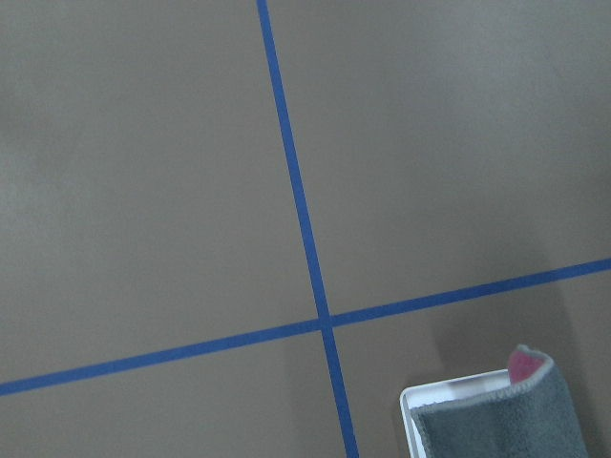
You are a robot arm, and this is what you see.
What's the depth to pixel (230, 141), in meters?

0.426

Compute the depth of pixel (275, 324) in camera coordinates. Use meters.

0.388

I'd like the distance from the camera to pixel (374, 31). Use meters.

0.455

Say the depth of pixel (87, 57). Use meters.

0.445

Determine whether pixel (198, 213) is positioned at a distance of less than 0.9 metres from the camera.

yes

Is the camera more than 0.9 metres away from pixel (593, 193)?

no

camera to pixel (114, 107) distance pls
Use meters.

0.433

